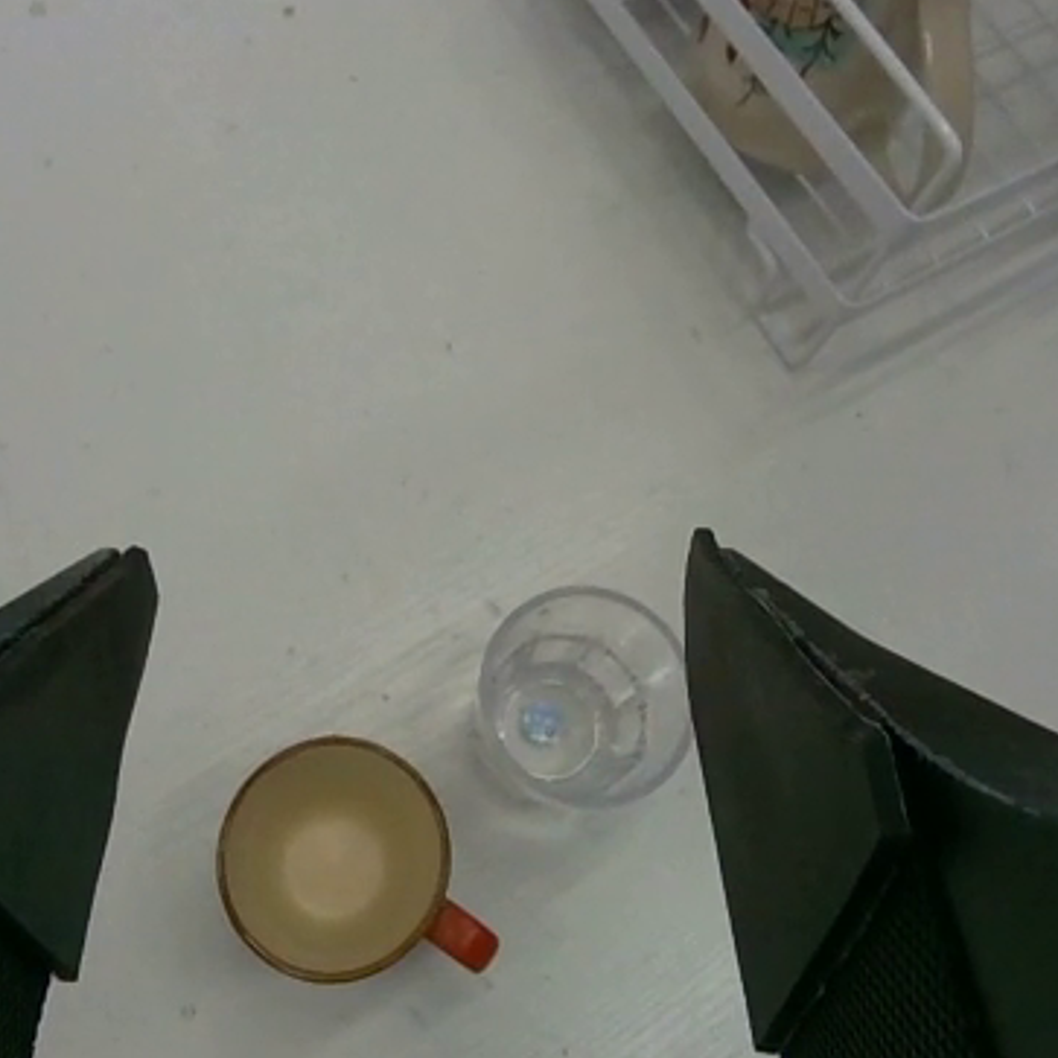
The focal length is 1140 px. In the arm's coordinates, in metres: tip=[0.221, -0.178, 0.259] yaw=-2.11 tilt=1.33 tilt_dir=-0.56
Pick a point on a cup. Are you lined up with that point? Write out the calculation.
Cup: at (336, 861)
Where the gripper would land if lowered vertically: (364, 849)
Offset right in the image ≈ -0.007 m
Offset up in the image ≈ -0.003 m
Image right, in the arm's axes = (cos(yaw), sin(yaw)) = (cos(-2.11), sin(-2.11)) = (-0.513, -0.858)
Image up, in the arm's axes = (-sin(yaw), cos(yaw)) = (0.858, -0.513)
Move = offset right × image right + offset up × image up = -0.007 × (-0.513, -0.858) + (-0.003) × (0.858, -0.513) = (0.001, 0.008) m
New position = tip + move = (0.221, -0.178) + (0.001, 0.008) = (0.222, -0.170) m
Length of the move = √(0.001² + 0.008²) = 0.008 m
Lined up (within 0.02 m)? 0.008 < 0.02, so yes
